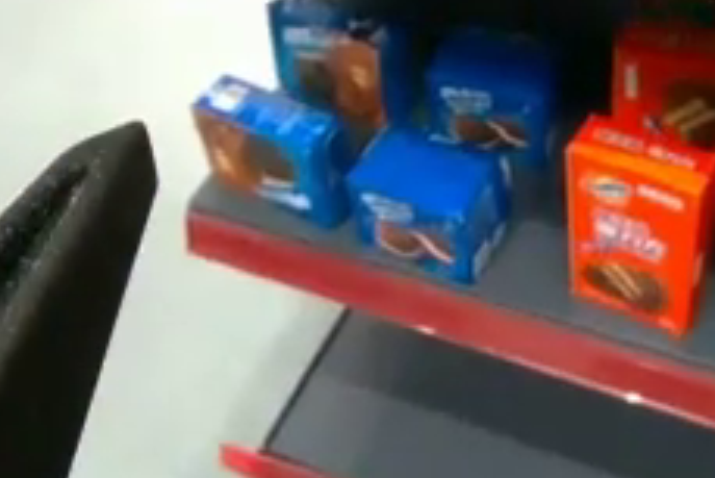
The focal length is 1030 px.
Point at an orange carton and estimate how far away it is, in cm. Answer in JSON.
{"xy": [638, 179], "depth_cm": 71.2}
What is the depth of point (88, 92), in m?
1.89
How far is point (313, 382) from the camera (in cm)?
133.5
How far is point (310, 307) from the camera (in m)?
1.45
